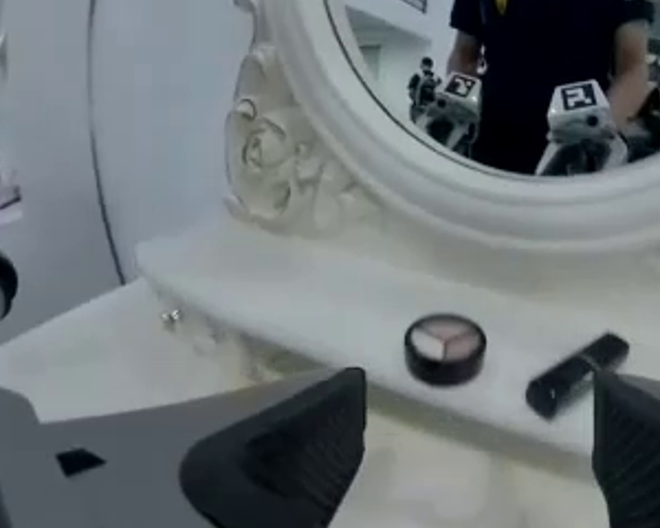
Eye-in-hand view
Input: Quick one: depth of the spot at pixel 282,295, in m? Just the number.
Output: 0.289
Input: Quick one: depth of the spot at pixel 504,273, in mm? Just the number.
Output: 239
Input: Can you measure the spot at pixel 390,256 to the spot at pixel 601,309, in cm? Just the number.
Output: 19.0
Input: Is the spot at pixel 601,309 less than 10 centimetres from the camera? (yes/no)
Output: no
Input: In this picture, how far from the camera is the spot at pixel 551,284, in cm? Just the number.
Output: 21.5
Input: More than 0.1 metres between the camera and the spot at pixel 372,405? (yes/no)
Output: yes
